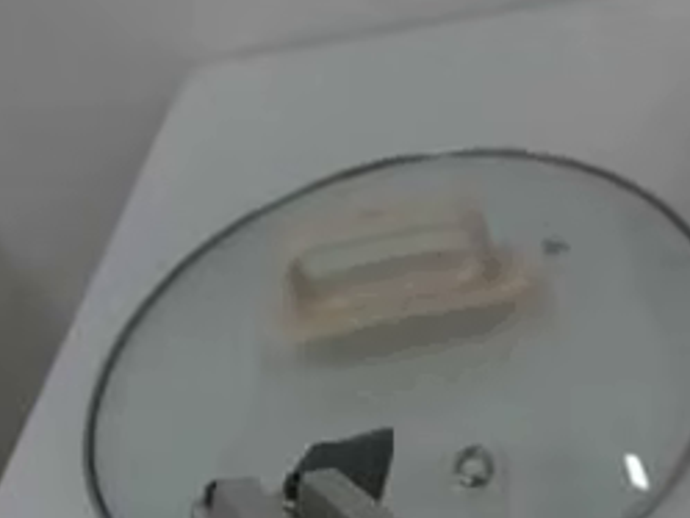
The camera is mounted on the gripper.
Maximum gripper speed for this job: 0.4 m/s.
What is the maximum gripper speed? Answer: The maximum gripper speed is 0.4 m/s.
Depth estimate for the point at (489, 278), please. Answer: About 37.5 cm
Along the viewing direction, how far away is the lid at (411, 344)? Answer: About 40.1 cm
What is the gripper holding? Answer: The gripper doesn't appear to be holding anything.
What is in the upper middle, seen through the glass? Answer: It is a blurry beige, rectangular tray-like object.
How much distance separates the camera from the point at (483, 142)? Answer: About 51.8 cm
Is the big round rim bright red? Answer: No, the big round rim is dark grey.
distance camera the point at (18, 380) Answer: About 89.4 cm
